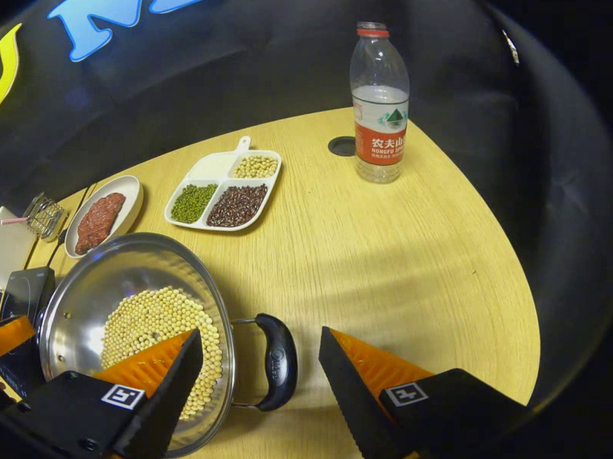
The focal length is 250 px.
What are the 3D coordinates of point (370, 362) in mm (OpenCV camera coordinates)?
(35, 73, 102)

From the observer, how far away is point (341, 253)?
25.5 centimetres

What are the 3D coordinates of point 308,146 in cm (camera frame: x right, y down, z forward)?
(0.7, -15.8, 38.9)

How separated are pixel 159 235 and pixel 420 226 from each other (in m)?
0.280

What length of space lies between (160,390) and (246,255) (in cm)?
21.2

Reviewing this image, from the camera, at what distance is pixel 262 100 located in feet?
1.410

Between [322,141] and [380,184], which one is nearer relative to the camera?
[380,184]

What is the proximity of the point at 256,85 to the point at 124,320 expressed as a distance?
510mm

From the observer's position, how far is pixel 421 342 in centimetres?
18.3

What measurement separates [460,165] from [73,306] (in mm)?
900

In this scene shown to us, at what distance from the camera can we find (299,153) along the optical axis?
0.377 meters

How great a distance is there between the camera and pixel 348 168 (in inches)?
13.27

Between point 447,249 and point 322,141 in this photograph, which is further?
point 322,141

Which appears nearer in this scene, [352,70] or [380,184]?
[352,70]

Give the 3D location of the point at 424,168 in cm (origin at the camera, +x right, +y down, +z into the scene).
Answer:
(17.3, -9.7, 31.6)

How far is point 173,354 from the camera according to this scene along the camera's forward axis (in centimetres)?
9.7

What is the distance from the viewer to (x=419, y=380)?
7.5cm

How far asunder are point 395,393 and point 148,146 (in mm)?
626

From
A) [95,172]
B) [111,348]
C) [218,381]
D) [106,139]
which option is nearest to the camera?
[218,381]

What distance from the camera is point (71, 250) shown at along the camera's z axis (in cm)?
29.9

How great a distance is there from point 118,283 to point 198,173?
23.3 centimetres

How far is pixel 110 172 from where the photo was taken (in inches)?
18.70

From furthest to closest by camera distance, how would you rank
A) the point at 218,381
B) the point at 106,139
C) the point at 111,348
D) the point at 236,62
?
the point at 106,139 → the point at 236,62 → the point at 111,348 → the point at 218,381
